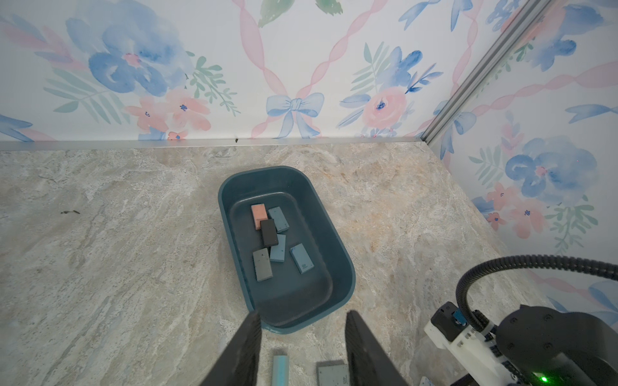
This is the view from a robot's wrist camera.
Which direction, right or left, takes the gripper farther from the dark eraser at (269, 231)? right
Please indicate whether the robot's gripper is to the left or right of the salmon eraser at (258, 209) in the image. right
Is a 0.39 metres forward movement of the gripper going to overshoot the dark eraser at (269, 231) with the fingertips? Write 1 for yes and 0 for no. 1
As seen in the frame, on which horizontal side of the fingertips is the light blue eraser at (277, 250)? left
